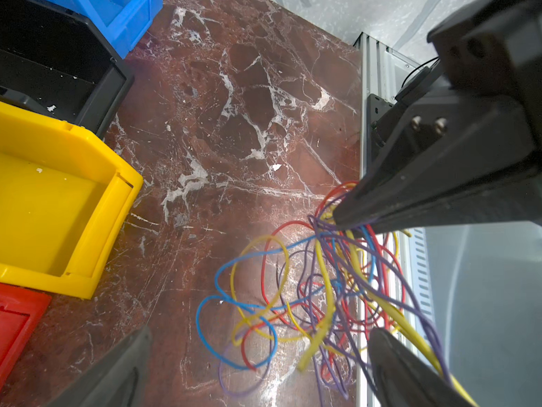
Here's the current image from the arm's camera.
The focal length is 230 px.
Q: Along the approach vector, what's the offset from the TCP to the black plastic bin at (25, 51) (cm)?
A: 26.8 centimeters.
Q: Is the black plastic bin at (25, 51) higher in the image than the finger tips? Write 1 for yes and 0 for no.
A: 1.
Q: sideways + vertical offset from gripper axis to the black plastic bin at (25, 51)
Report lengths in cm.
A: Left by 27.8 centimeters; up by 11.8 centimeters.
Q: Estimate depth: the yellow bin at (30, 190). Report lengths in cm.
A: 23.9 centimeters.
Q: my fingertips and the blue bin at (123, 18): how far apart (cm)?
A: 37.5 centimeters.
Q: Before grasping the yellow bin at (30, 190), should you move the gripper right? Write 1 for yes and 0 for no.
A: 0
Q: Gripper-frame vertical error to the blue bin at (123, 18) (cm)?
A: Up by 15.4 centimeters.
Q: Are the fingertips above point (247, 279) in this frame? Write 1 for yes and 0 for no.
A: 0.
